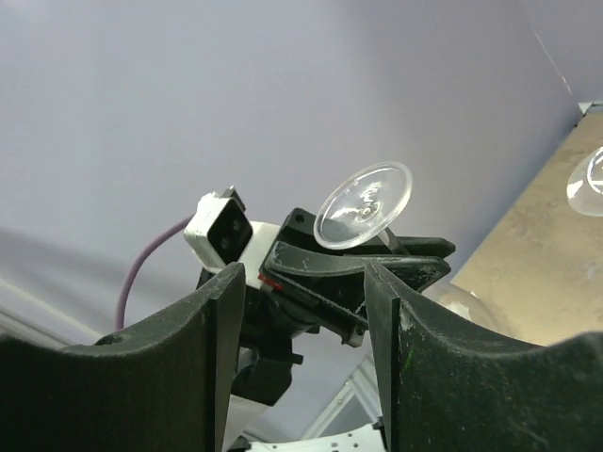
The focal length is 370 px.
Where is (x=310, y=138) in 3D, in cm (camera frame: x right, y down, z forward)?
(0.5, -17.1, 68.8)

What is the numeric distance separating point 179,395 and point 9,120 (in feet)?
2.193

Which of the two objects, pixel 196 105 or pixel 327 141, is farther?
pixel 327 141

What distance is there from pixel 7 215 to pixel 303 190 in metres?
0.490

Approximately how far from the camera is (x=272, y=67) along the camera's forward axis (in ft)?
2.092

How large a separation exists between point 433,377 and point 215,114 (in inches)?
24.93

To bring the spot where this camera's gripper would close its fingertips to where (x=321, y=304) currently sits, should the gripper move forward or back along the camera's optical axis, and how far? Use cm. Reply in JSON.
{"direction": "forward", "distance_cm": 12.6}

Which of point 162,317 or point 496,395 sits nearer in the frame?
point 496,395

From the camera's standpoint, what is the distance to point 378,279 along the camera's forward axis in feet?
0.401

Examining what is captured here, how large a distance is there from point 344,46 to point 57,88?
0.475 meters

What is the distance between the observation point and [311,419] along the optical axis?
2.793 ft

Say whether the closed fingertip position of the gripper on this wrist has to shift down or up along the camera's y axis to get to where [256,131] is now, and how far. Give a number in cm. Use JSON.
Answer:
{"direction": "up", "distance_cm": 19.3}

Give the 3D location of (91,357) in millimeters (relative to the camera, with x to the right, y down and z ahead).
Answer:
(-26, 15, 45)

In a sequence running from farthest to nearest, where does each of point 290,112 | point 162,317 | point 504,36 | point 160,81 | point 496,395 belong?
1. point 504,36
2. point 290,112
3. point 160,81
4. point 162,317
5. point 496,395

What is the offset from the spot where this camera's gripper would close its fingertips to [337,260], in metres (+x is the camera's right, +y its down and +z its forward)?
(0.022, 0.005, 0.110)

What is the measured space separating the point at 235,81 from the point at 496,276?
1.995 feet

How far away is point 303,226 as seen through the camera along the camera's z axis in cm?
28.2

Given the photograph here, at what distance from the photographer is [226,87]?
2.050 feet

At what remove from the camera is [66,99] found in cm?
56.4

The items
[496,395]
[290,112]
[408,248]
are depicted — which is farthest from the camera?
[290,112]

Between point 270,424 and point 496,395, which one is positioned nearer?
point 496,395

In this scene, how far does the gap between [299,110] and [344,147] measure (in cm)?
11.1

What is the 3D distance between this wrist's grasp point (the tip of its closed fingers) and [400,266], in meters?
0.111

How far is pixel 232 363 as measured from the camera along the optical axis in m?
0.120

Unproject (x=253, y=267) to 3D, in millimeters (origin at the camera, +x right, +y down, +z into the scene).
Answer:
(-41, 28, 283)

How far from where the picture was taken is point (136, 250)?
2.132 ft

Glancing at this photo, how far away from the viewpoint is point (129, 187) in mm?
621
